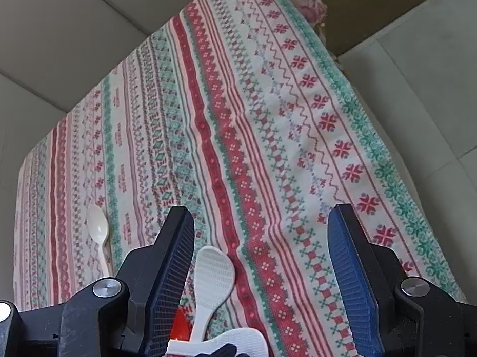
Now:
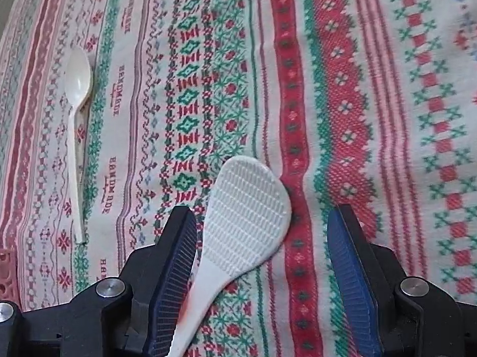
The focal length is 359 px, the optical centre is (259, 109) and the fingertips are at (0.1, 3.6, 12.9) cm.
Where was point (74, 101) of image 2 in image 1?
[99, 240]
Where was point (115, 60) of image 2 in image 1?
[120, 210]
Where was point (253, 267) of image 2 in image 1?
[223, 301]
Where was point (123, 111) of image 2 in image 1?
[134, 240]
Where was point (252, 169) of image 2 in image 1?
[212, 252]
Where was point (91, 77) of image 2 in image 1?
[107, 223]
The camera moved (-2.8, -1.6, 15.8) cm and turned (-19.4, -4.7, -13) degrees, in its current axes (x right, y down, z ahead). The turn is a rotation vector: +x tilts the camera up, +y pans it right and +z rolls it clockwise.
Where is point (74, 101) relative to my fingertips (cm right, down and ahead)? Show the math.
Match in image 1: (99, 240)
Lens distortion: too large to triangulate
Depth by eye: about 25.3 cm
Right of the camera: about -14.4 cm
Down from the camera: about -0.6 cm
From the fingertips = (right, down, depth) - fingertips = (-14.4, -0.6, 25.3) - (0.1, 3.6, 12.9) = (-14.5, -4.2, 12.4) cm
Is that point where the fingertips would close? no
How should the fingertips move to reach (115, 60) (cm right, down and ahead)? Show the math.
Match in image 1: (120, 210)
Lens distortion: too large to triangulate
Depth by eye: about 24.9 cm
Right of the camera: about -10.7 cm
Down from the camera: about -3.7 cm
From the fingertips = (right, down, depth) - fingertips = (-10.7, -3.7, 24.9) - (0.1, 3.6, 12.9) = (-10.8, -7.3, 12.0) cm
Is that point where the fingertips would close? no
